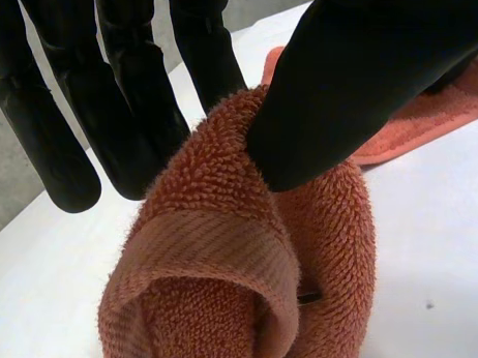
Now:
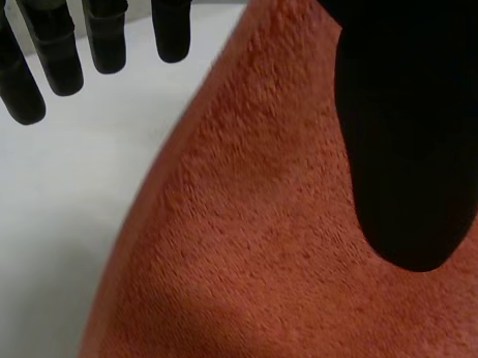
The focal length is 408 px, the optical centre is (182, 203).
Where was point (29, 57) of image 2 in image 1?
[86, 153]
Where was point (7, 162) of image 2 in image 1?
[93, 271]
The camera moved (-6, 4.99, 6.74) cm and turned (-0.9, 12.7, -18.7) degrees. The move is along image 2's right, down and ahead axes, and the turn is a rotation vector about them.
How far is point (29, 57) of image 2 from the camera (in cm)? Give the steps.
Match in image 1: (86, 153)
Lens distortion: small
Without the rotation = (86, 153) rotated by (0.9, -12.7, 18.7) degrees = (10, 97)
Disparity in y = 97 - 57 = 40 px
Pixels from centre = 97 - 203 = -106 px
Depth = (focal length · move down - pixels from centre · move ahead) / disparity = (408 · 4.99 - (-106) · 6.74) / 40 = (2035.92 - (-714.44)) / 40 = 2750.36 / 40 = 68.8 cm
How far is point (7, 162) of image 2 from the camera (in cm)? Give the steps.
Match in image 1: (93, 271)
Lens distortion: small
Without the rotation = (93, 271) rotated by (0.9, -12.7, 18.7) degrees = (-25, 220)
Disparity in y = 220 - 162 = 58 px
Pixels from centre = 220 - 203 = 17 px
Depth = (focal length · move down - pixels from centre · move ahead) / disparity = (408 · 4.99 - 17 · 6.74) / 58 = (2035.92 - 114.58) / 58 = 1921.34 / 58 = 33.1 cm
